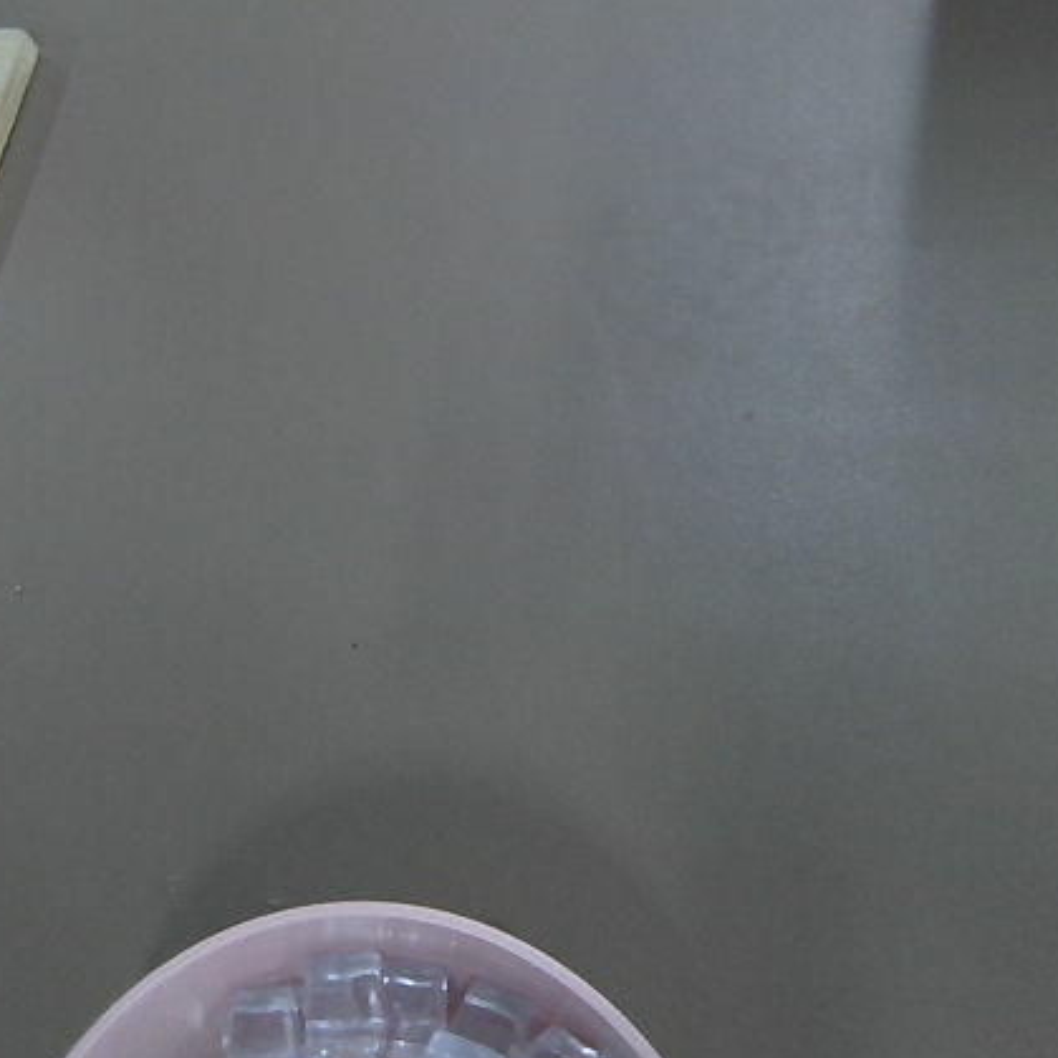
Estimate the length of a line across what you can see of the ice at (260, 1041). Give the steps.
Real size ≈ 2.3 cm
Edge pixels: (223, 1041), (299, 1041)
Apparent size = 299 - 223 = 76 px
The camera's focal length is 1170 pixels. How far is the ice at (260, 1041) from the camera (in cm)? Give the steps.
Depth = focal length · real size / apparent size = 1170 · 2.3 / 76 = 35.4 cm
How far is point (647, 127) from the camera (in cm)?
50.3
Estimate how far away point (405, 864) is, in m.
0.408
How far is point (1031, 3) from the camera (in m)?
0.492
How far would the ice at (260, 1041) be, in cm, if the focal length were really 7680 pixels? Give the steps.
Depth = focal length · real size / apparent size = 7680 · 2.3 / 76 = 232.4 cm
